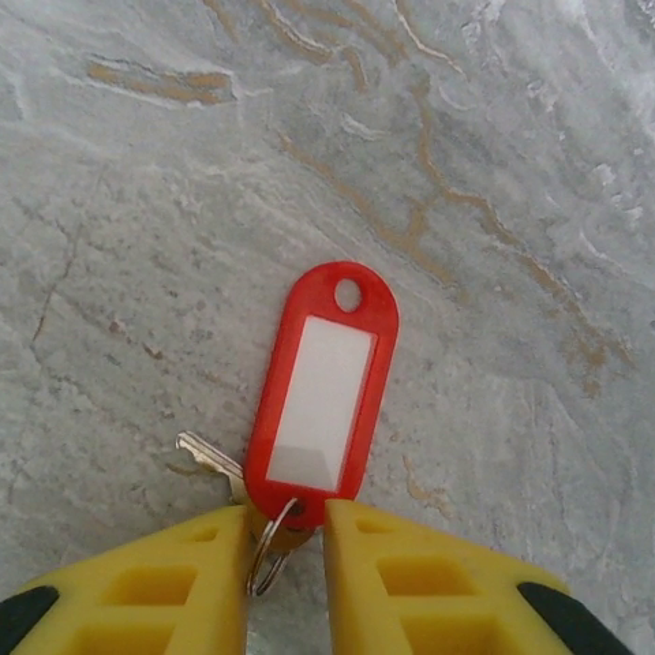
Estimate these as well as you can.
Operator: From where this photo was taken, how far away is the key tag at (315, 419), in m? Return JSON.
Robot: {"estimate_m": 0.098}
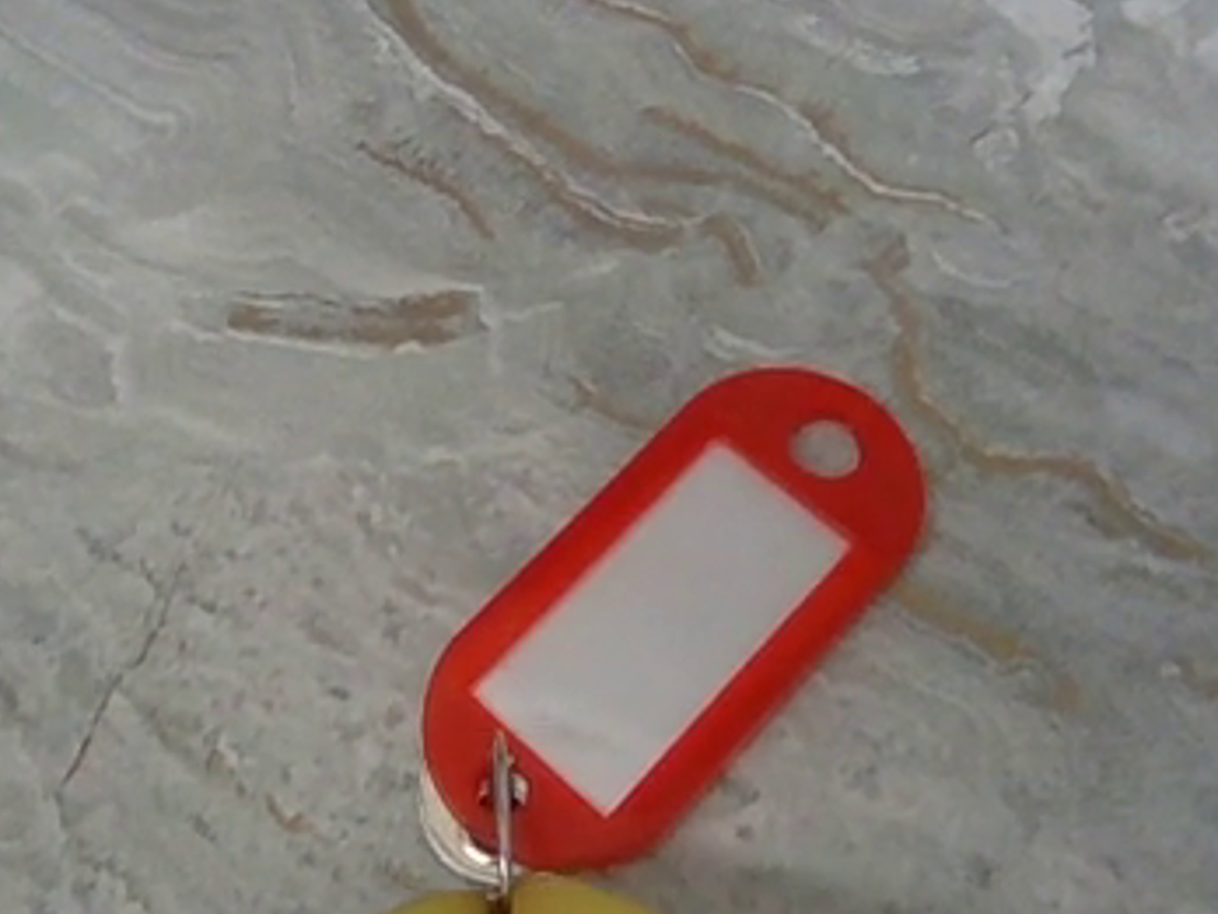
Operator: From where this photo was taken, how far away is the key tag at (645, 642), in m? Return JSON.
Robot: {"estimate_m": 0.108}
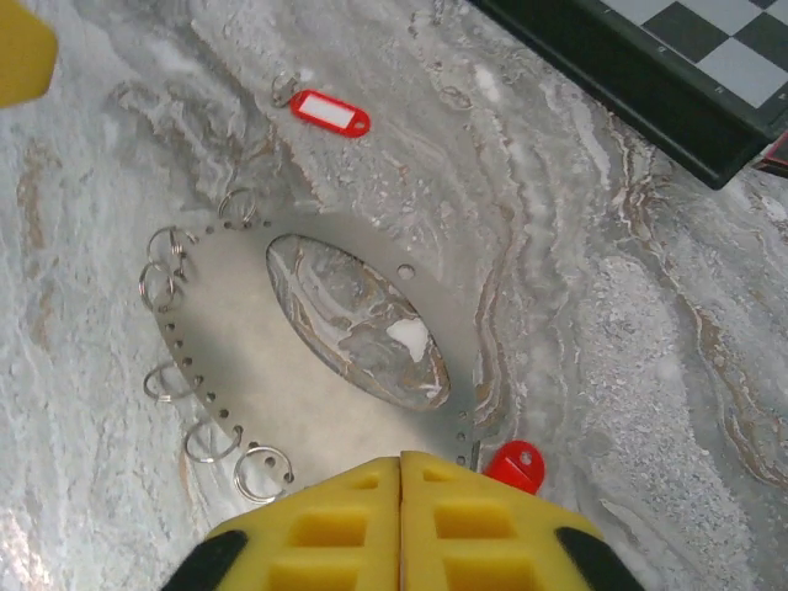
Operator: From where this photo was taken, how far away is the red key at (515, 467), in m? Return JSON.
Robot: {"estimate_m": 0.204}
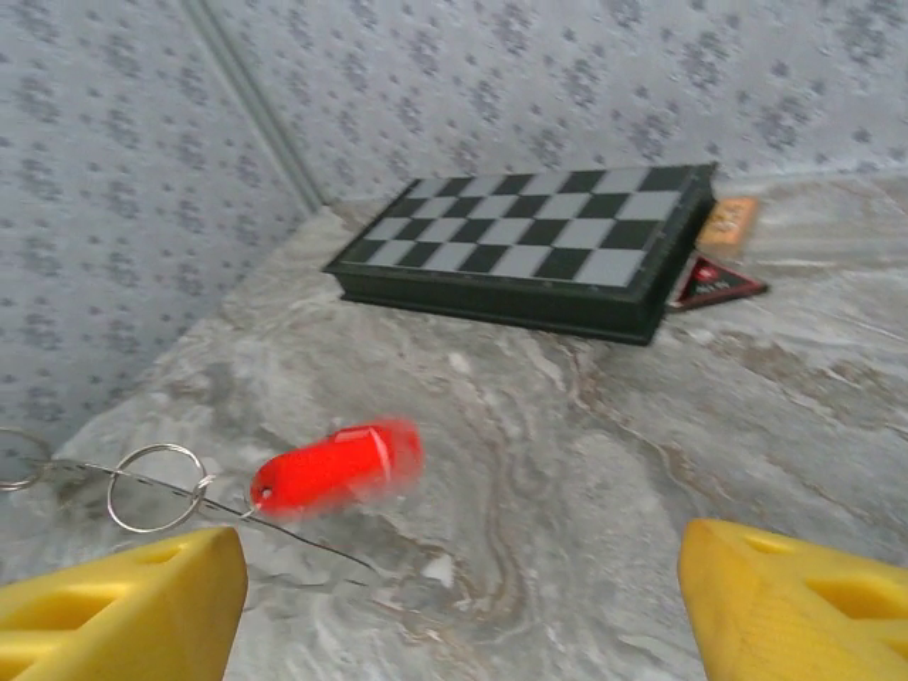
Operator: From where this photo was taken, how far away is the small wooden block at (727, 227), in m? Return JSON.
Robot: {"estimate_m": 0.436}
